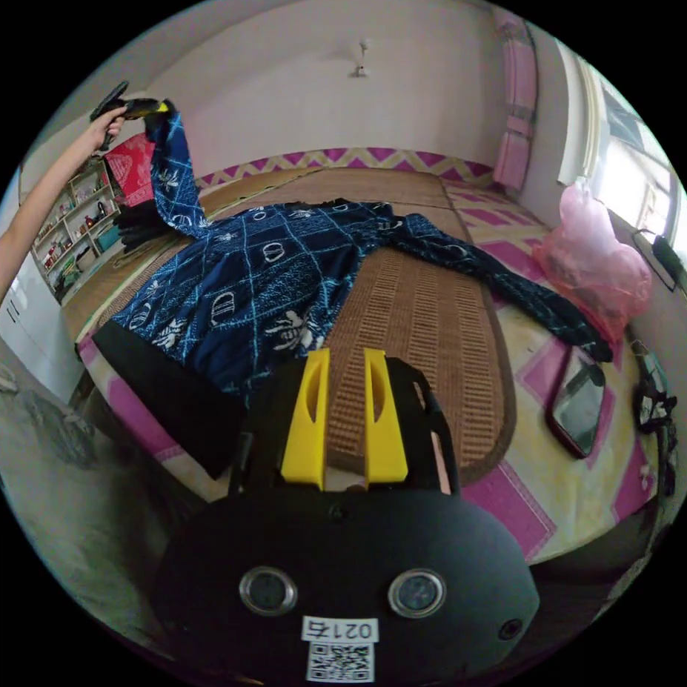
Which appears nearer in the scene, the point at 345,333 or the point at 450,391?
the point at 450,391

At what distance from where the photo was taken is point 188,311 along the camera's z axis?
301 millimetres

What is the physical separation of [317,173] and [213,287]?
1.376 m

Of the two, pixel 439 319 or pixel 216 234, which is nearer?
pixel 439 319

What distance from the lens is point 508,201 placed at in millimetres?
913

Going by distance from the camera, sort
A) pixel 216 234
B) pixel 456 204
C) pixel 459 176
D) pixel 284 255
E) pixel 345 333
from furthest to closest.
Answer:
pixel 459 176 → pixel 456 204 → pixel 216 234 → pixel 284 255 → pixel 345 333

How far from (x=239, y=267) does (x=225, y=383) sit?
0.255 meters

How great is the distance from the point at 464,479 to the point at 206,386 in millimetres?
275

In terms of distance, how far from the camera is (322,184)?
0.878 metres

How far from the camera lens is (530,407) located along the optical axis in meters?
0.180

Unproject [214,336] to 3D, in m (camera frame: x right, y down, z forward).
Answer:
(-0.175, -0.010, 0.255)

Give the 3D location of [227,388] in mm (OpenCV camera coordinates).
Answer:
(-124, 47, 203)

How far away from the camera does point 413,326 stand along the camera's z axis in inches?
9.93

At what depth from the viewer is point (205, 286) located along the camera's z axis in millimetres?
338

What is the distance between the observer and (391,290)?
0.993 ft

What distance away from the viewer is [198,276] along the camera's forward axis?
374 millimetres

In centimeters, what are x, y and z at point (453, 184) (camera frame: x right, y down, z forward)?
(70.5, -104.6, 102.6)

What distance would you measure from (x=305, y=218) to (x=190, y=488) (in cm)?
59.0

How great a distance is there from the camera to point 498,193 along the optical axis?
105.8 cm

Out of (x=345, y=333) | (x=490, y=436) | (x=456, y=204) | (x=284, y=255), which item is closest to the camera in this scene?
(x=490, y=436)

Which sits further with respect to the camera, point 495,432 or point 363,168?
point 363,168

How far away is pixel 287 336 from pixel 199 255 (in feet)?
1.310

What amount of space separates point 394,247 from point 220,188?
1913mm
